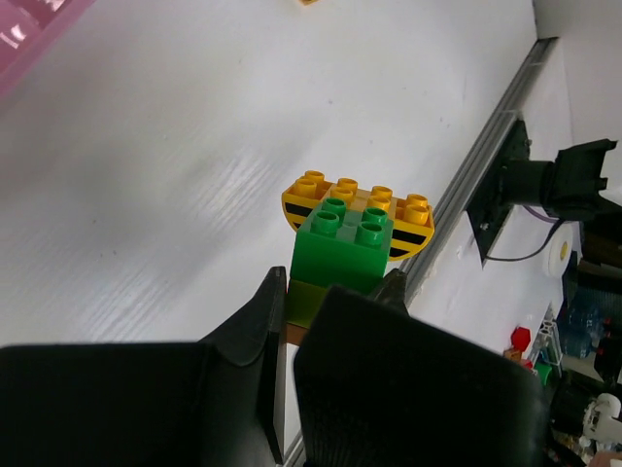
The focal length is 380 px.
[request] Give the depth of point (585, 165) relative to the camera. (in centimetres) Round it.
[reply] 45 centimetres
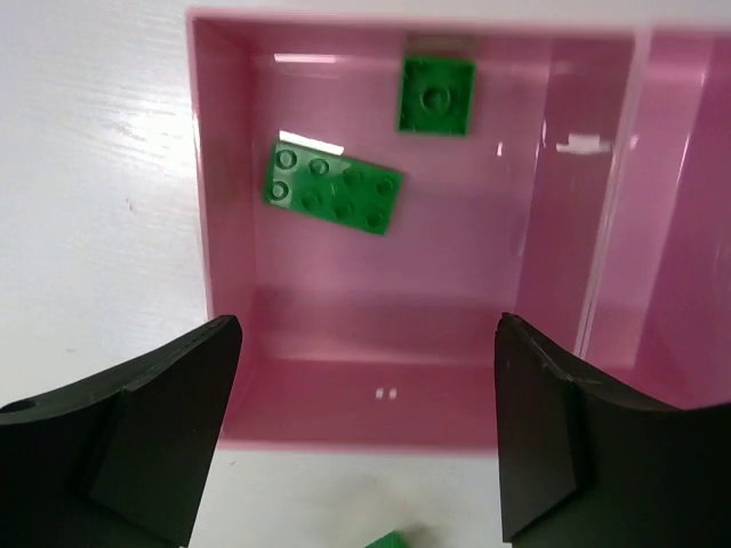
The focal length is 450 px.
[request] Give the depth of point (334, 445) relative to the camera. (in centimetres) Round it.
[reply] 19 centimetres
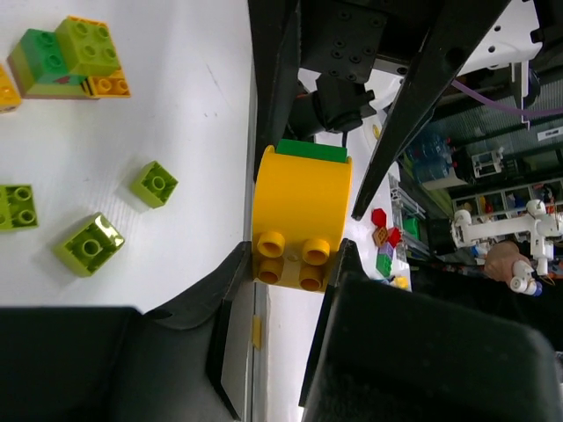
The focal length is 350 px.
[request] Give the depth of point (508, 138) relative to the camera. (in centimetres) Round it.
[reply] 407 centimetres
